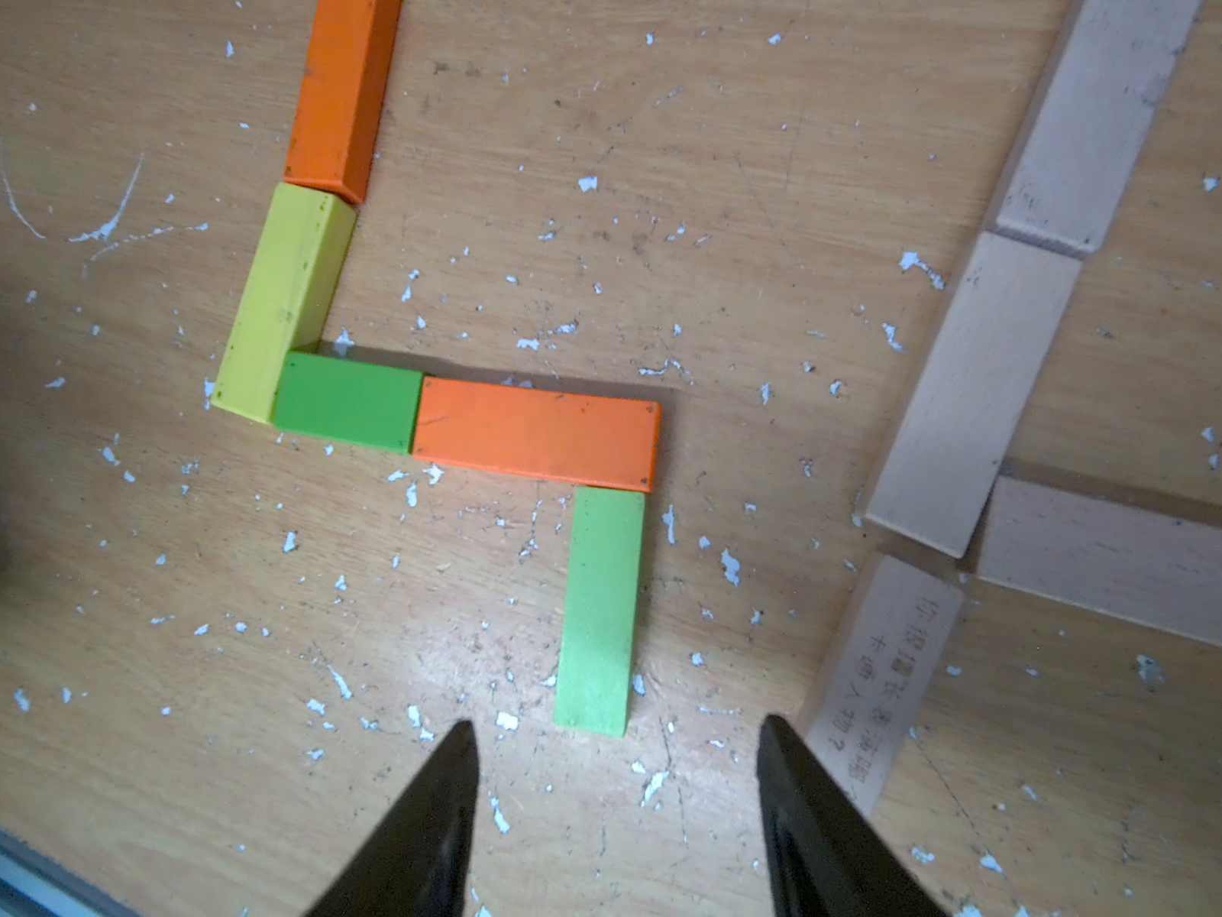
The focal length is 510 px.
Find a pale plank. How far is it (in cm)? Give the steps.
Position in the image: (1165, 578)
Endpoints: (1149, 626), (1178, 518)
Span in the image = √((1178 − 1149)² + (626 − 518)²) = 112 px
Real span ≈ 2.9 cm
Depth = focal length × real span ÷ span in the image = 510 × 2.9 ÷ 112 = 13.2 cm
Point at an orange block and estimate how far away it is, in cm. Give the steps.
Position in the image: (493, 428)
Endpoints: (418, 419), (656, 448)
Span in the image = √((656 − 418)² + (448 − 419)²) = 240 px
Real span ≈ 8.8 cm
Depth = focal length × real span ÷ span in the image = 510 × 8.8 ÷ 240 = 18.7 cm
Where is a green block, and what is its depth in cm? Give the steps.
Position in the image: (594, 670)
Endpoints: (565, 608), (634, 614)
Span in the image = √((634 − 565)² + (614 − 608)²) = 69 px
Real span ≈ 2.4 cm
Depth = focal length × real span ÷ span in the image = 510 × 2.4 ÷ 69 = 17.7 cm
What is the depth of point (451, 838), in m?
0.081
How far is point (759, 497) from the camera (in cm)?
17.7
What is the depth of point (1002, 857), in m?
0.153
